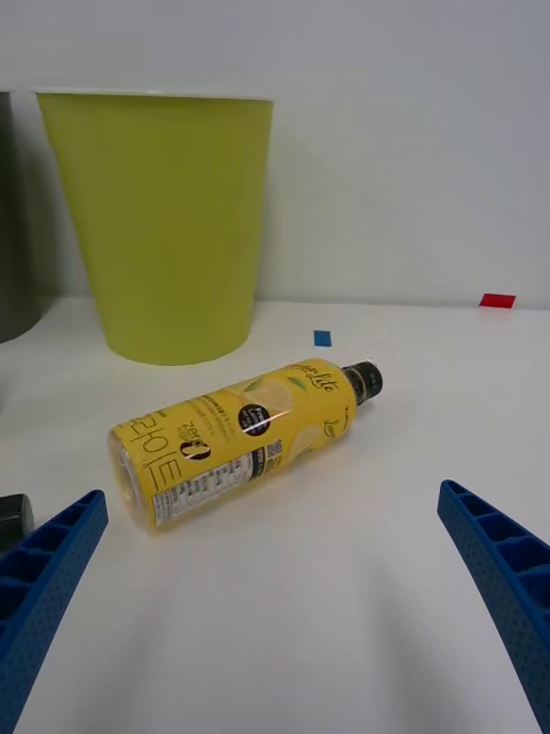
(1) Pixel (269, 593) or pixel (298, 460), which one's closer?
Solution: Pixel (269, 593)
(2) Pixel (265, 112) or pixel (196, 580), which one's closer?
Solution: Pixel (196, 580)
(3) Pixel (60, 671) or pixel (464, 151), which one's closer?
Solution: Pixel (60, 671)
(4) Pixel (471, 368) is less than 100 centimeters from camera, true?
Solution: Yes
(5) how far is pixel (265, 112) from pixel (196, 580) in real life
[centimetres] Round it.
Solution: Roughly 34 centimeters
